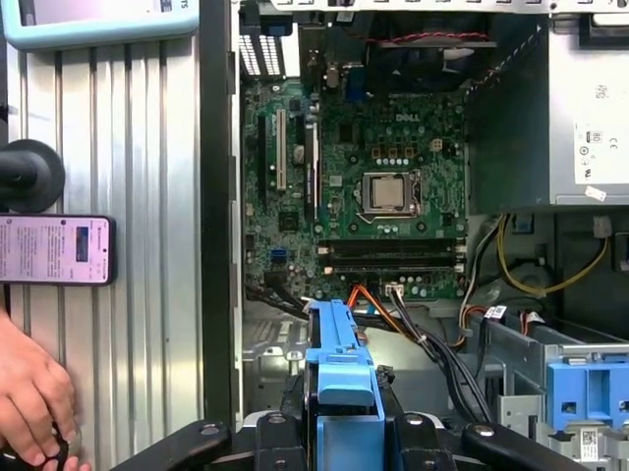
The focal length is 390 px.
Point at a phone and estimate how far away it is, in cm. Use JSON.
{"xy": [46, 249], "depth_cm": 42.9}
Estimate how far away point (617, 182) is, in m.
0.289
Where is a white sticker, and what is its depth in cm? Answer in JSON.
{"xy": [588, 434], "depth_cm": 28.6}
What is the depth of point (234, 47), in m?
0.275
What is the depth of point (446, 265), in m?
0.423
